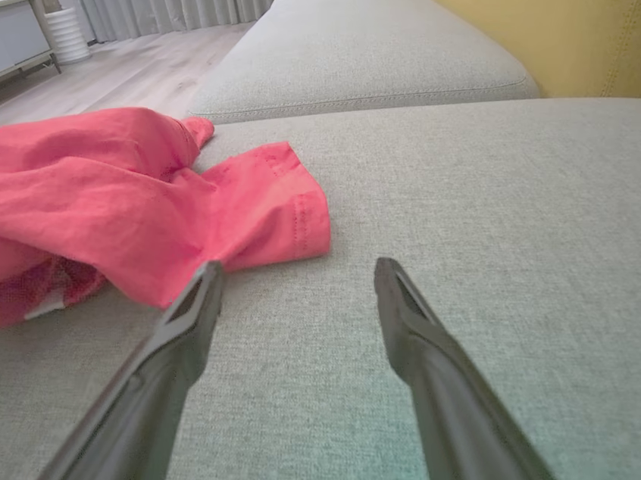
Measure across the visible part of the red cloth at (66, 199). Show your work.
True size: about 9.2 cm
Opposite edges: (50, 119), (87, 295)
Size in pixels = sqrt((87 - 50)^2 + (295 - 119)^2) = 180 px
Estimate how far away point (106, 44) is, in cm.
339.6
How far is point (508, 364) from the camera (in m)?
0.15
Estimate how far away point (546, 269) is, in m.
0.18
